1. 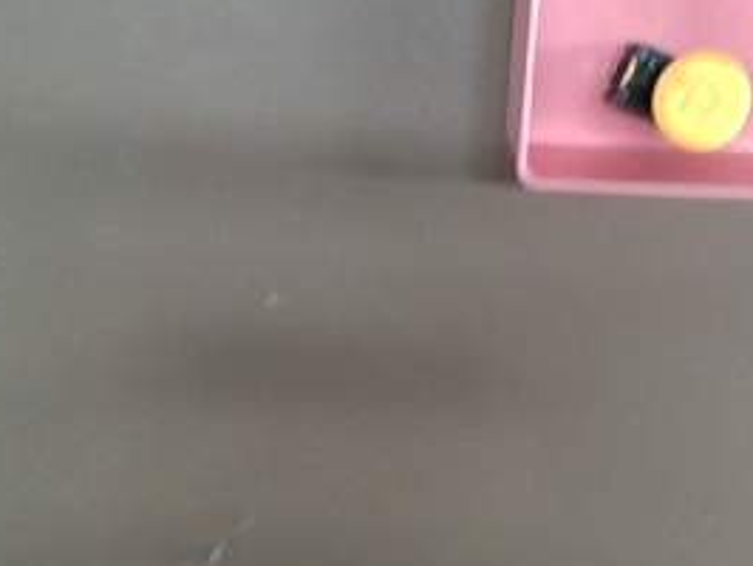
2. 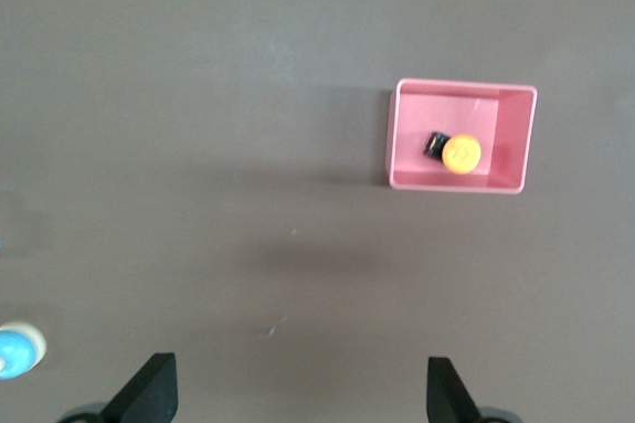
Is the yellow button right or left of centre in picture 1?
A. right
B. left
A. right
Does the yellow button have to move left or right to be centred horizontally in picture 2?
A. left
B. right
A. left
